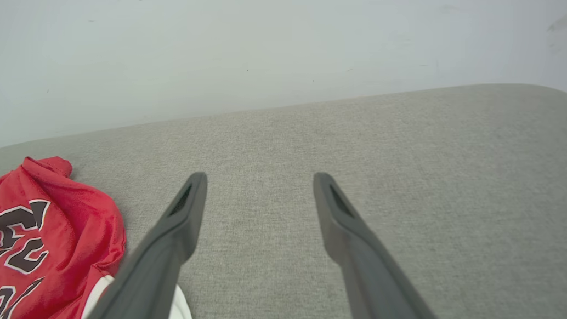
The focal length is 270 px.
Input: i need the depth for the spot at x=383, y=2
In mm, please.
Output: From where the picture was taken, the spot at x=383, y=2 is about 473mm away.
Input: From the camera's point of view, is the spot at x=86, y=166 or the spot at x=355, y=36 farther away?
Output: Of the pair the spot at x=355, y=36 and the spot at x=86, y=166, the one farther out is the spot at x=355, y=36.
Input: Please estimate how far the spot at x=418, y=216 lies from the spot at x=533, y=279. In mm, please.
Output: The segment joining the spot at x=418, y=216 and the spot at x=533, y=279 has a length of 78mm.
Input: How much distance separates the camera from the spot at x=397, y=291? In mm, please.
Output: Seen from the camera, the spot at x=397, y=291 lies at a depth of 67mm.
